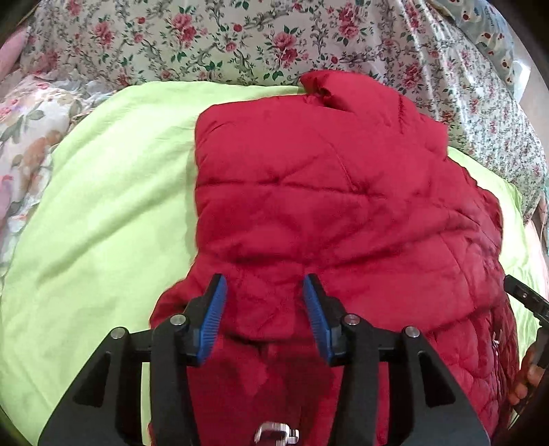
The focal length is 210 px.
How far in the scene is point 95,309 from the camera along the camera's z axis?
127 mm

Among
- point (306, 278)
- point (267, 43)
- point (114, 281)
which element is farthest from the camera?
point (267, 43)

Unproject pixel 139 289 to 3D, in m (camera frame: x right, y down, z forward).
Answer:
(-0.102, 0.053, 0.146)

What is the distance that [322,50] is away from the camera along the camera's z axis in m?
0.219

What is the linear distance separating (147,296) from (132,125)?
20.6 centimetres

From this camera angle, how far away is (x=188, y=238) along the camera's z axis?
0.176 m

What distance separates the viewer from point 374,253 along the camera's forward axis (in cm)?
10.9

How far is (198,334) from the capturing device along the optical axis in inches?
2.67

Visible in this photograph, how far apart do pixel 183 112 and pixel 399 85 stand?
13.68 inches

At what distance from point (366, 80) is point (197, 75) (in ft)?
0.793

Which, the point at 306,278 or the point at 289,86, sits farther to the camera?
the point at 289,86

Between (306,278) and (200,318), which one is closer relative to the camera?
(200,318)

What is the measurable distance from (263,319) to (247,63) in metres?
0.313

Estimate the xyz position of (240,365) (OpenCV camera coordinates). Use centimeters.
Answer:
(-1.4, 7.9, 9.9)

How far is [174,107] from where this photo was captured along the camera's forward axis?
0.724 ft

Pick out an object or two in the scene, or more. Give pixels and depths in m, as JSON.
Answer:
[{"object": "lime green sheet", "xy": [103, 213], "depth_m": 0.164}, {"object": "red puffer jacket", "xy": [336, 213], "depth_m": 0.108}]

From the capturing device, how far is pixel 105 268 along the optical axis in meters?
0.147

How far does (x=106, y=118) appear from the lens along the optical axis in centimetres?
20.0
